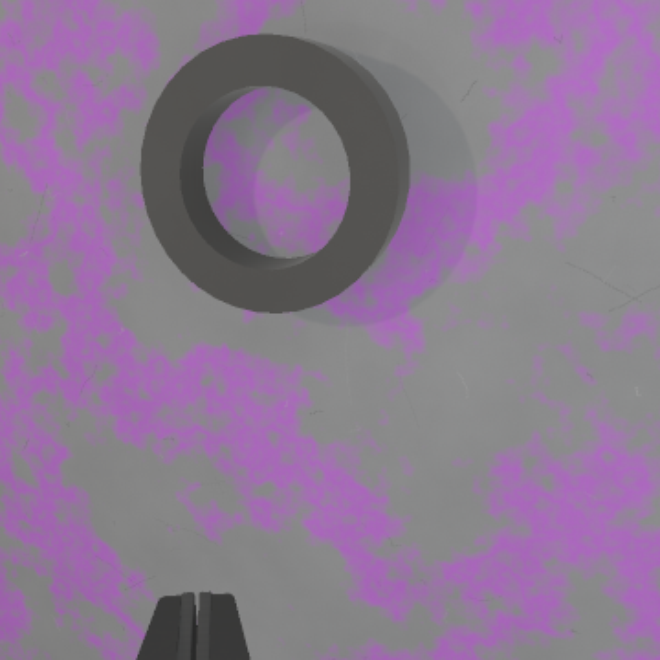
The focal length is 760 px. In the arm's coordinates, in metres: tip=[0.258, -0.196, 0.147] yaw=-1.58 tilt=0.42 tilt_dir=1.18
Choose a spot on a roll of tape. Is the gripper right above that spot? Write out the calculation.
Roll of tape: pixel (187, 195)
Spot straight below the gripper: (430, 275)
Error right in the image ≈ -0.104 m
Error up in the image ≈ 0.035 m
Image right, in the arm's axes = (cos(yaw), sin(yaw)) = (cos(-1.58), sin(-1.58)) = (-0.009, -1.000)
Image up, in the arm's axes = (-sin(yaw), cos(yaw)) = (1.000, -0.009)
Move = error right · image right + error up · image up = -0.104 · (-0.009, -1.000) + 0.035 · (1.000, -0.009) = (0.036, 0.104) m
Goal = tip + move = (0.258, -0.196) + (0.036, 0.104) = (0.294, -0.092) m
Length of the move = √(0.036² + 0.104²) = 0.110 m
Lined up (within 0.02 m)? 0.110 ≥ 0.02, so no
